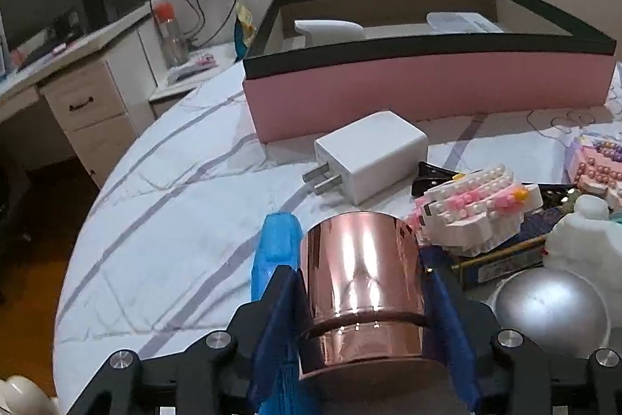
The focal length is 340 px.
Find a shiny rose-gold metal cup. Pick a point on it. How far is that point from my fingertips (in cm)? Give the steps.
Where the fingertips would meet: pixel (359, 275), depth ≈ 13.1 cm
Shiny rose-gold metal cup: pixel (363, 335), depth ≈ 8.4 cm
Ahead = object depth - fingertip depth = 8.4 - 13.1 = -4.7 cm
Right of the fingertips ≈ 0.1 cm
Down from the fingertips ≈ 0.5 cm
Straight-line distance = sqrt(ahead^2 + right^2 + down^2) = sqrt((-4.7)^2 + 0.1^2 + 0.5^2) = 4.7 cm
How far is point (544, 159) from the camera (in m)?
0.185
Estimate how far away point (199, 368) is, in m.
0.062
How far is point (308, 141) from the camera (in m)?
0.215
